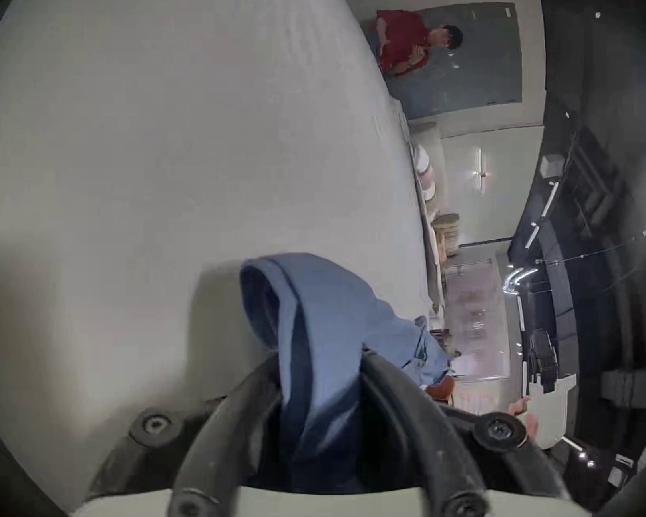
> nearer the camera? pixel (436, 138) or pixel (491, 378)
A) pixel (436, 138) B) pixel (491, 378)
A) pixel (436, 138)
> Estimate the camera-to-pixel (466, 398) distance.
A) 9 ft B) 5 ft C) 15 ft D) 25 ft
C) 15 ft
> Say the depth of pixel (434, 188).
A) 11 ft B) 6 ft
A) 11 ft
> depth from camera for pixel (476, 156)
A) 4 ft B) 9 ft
B) 9 ft
